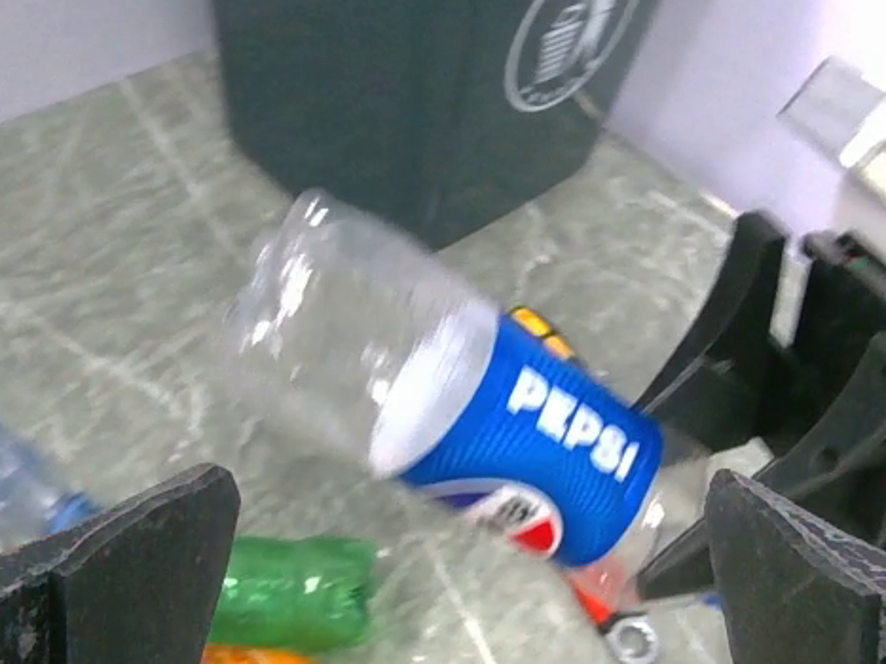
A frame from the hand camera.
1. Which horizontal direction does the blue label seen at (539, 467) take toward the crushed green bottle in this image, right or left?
Left.
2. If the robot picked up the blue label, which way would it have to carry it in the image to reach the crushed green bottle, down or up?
Down.
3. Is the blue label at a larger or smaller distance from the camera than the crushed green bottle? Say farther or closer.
Closer.
